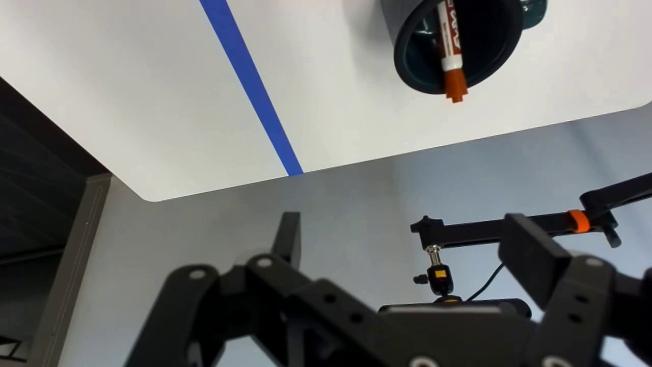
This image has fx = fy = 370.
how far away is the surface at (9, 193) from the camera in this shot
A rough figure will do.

1481 millimeters.

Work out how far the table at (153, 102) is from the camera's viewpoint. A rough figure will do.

435 millimeters.

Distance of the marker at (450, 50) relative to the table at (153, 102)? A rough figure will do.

329 millimeters.

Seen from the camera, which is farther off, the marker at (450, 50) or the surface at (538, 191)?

The surface at (538, 191).

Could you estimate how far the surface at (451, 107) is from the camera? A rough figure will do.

480 millimeters.

